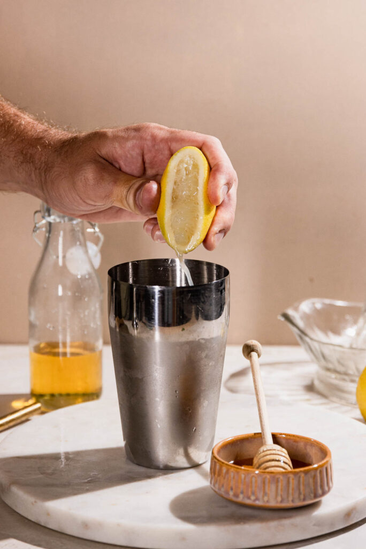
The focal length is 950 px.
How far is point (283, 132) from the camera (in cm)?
114.6
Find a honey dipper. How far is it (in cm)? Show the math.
Pixel: (268, 450)
Edges: (249, 341), (274, 470)
Span in pixels = sqrt((274 - 249)^2 + (470 - 341)^2) = 131 px
Actual span ≈ 9.2 cm
Distance = focal length * actual span / span in pixels = 950 * 9.2 / 131 = 66.7 cm
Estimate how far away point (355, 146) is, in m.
1.158
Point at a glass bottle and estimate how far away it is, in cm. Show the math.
Pixel: (65, 313)
Edges: (63, 214), (66, 404)
Span in pixels = sqrt((66 - 63)^2 + (404 - 214)^2) = 190 px
Actual span ≈ 18.5 cm
Distance = focal length * actual span / span in pixels = 950 * 18.5 / 190 = 92.5 cm
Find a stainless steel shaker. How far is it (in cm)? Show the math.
Pixel: (168, 358)
Edges: (167, 259), (168, 468)
Span in pixels = sqrt((168 - 167)^2 + (468 - 259)^2) = 209 px
Actual span ≈ 15.9 cm
Distance = focal length * actual span / span in pixels = 950 * 15.9 / 209 = 72.3 cm
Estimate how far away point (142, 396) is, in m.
0.726
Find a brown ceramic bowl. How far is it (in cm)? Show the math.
Pixel: (271, 482)
Edges: (210, 470), (332, 473)
Span in pixels = sqrt((332 - 210)^2 + (473 - 470)^2) = 122 px
Actual span ≈ 8.3 cm
Distance = focal length * actual span / span in pixels = 950 * 8.3 / 122 = 64.6 cm
